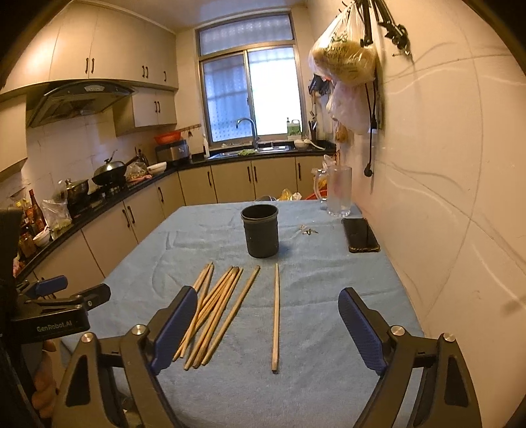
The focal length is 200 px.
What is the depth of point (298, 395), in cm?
18.6
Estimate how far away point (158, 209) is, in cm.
148.1
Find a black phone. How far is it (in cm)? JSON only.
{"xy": [360, 236], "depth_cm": 47.4}
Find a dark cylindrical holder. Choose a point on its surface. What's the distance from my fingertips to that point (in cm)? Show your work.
Where the fingertips would meet: at (268, 288), depth ≈ 12.9 cm
Dark cylindrical holder: at (263, 226), depth ≈ 41.7 cm
Ahead = object depth − fingertip depth = 41.7 − 12.9 = 28.8 cm
Right of the fingertips ≈ -0.7 cm
Down from the fingertips ≈ -4.9 cm
Distance = √(ahead² + right² + down²) = √(28.8² + (-0.7)² + (-4.9)²) = 29.2 cm
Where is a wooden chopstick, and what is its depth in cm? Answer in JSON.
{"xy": [232, 314], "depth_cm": 31.3}
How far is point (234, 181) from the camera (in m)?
1.715
